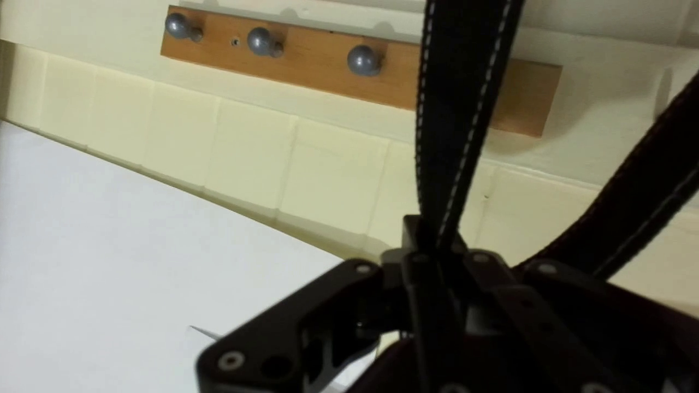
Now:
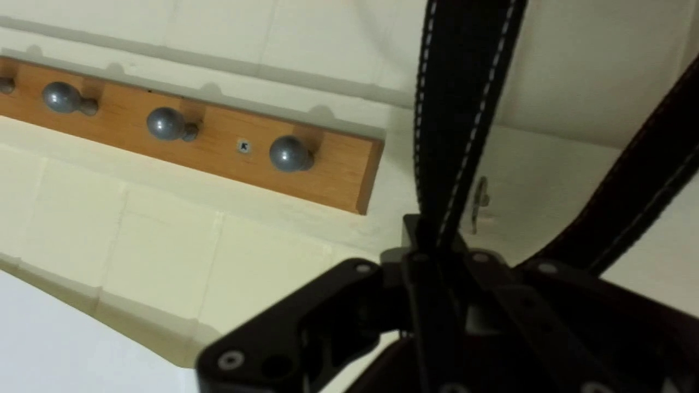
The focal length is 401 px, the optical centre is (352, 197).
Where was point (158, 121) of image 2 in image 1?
[358, 58]
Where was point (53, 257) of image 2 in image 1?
[235, 184]
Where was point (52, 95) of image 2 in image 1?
[256, 40]
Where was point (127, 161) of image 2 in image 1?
[301, 98]
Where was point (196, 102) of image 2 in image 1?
[378, 40]
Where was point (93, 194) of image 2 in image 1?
[268, 129]
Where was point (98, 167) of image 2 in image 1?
[272, 105]
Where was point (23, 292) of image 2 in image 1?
[216, 212]
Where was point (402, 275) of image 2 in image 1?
on the gripper
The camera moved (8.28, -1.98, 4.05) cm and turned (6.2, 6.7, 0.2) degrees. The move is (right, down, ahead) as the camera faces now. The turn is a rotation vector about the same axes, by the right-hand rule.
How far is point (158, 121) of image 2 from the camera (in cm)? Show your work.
Same point in image 1: (358, 58)
Lens distortion: small
Without the rotation = (358, 58) rotated by (-6.2, -6.7, -0.2) degrees = (311, 105)
Disparity in x = 311 - 158 = 153 px
Pixels from centre = 311 - 352 = -41 px
Depth = (focal length · move right - pixels from centre · move ahead) / disparity = (401 · 8.28 - (-41) · 4.05) / 153 = (3320.28 - (-166.05)) / 153 = 3486.33 / 153 = 22.8 cm
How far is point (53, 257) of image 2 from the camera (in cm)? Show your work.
Same point in image 1: (235, 184)
Lens distortion: small
Without the rotation = (235, 184) rotated by (-6.2, -6.7, -0.2) degrees = (182, 228)
Disparity in x = 182 - 53 = 129 px
Pixels from centre = 182 - 352 = -170 px
Depth = (focal length · move right - pixels from centre · move ahead) / disparity = (401 · 8.28 - (-170) · 4.05) / 129 = (3320.28 - (-688.5)) / 129 = 4008.78 / 129 = 31.1 cm
